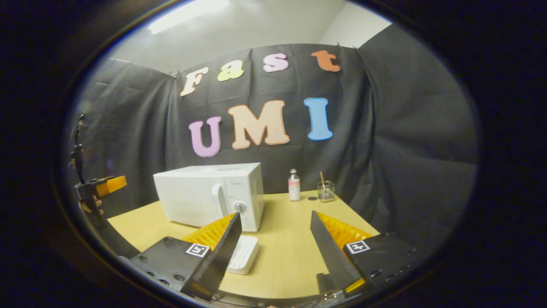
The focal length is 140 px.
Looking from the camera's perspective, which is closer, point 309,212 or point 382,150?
point 309,212

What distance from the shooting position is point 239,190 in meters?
0.39

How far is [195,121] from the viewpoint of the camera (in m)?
0.87

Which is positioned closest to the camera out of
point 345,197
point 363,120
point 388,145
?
point 388,145

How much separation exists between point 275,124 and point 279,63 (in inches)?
22.10

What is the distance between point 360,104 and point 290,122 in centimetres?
50.4

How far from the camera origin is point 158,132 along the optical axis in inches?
32.97

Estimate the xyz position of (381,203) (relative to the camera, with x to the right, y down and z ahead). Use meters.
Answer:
(0.769, 0.379, 0.710)

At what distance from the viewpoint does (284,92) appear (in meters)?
0.79

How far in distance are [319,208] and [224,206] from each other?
1.418 ft

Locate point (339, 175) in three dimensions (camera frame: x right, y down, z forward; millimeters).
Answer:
(421, 135, 818)

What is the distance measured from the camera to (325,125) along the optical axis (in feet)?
2.56

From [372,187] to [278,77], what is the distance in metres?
1.09

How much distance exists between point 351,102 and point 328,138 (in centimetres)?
33.3

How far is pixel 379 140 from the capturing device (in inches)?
27.65

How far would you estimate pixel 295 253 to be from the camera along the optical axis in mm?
291

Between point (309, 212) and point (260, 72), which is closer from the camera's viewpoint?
point (309, 212)

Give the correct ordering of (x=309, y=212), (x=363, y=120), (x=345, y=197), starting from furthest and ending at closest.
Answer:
(x=345, y=197)
(x=363, y=120)
(x=309, y=212)

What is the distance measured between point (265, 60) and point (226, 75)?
1.067 ft

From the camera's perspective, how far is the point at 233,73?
0.82 meters

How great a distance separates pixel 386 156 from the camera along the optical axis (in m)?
0.66

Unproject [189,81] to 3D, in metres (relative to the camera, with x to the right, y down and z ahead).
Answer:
(-0.769, -0.776, 0.881)
